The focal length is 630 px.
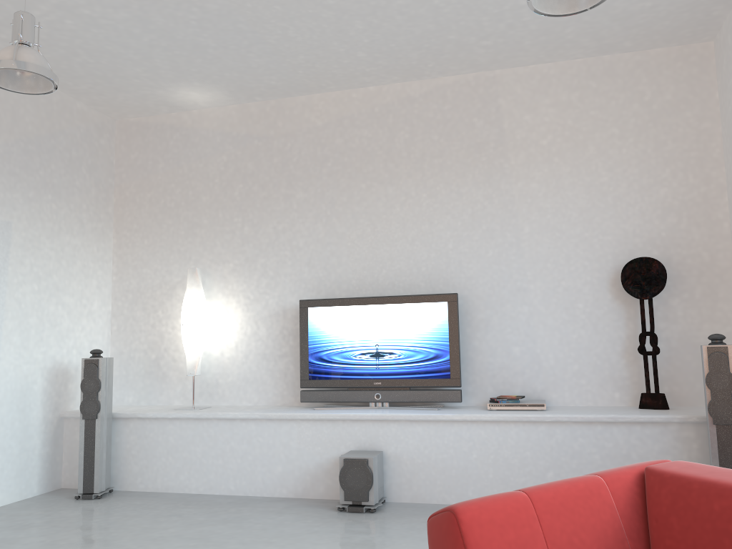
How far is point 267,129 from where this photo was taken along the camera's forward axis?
19.7ft

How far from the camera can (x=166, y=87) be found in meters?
5.68

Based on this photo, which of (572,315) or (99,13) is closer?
(99,13)

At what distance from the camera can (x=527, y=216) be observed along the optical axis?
5267 mm

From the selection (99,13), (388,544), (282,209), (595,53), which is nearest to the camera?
(388,544)

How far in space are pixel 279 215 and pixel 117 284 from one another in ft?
5.92

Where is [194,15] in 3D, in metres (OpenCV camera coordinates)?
(-1.21, -1.83, 4.47)

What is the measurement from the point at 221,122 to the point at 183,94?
46 cm

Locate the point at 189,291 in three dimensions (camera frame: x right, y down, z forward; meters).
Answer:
(-1.56, 0.15, 5.60)

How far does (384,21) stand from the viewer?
4.62 meters

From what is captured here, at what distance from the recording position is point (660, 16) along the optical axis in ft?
15.2

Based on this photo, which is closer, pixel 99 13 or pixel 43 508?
pixel 99 13

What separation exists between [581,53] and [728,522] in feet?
14.2

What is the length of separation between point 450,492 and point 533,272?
6.13 feet

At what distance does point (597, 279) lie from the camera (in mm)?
5069

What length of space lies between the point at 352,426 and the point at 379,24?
3.01 metres

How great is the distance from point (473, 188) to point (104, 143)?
12.0ft

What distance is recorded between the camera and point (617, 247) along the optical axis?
16.6ft

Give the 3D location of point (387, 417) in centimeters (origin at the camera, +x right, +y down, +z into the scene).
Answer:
(16, 107, 474)

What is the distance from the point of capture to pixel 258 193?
5945mm

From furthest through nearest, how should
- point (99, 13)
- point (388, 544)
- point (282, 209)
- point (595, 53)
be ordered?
point (282, 209), point (595, 53), point (99, 13), point (388, 544)

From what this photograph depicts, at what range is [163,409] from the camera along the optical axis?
5484 millimetres

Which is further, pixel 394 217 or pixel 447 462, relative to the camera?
pixel 394 217
